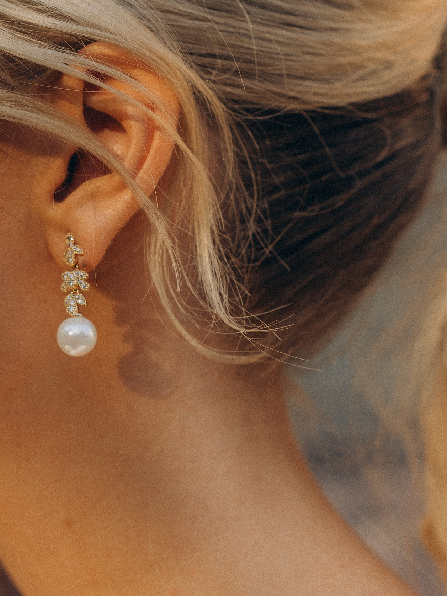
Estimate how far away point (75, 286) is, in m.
0.339
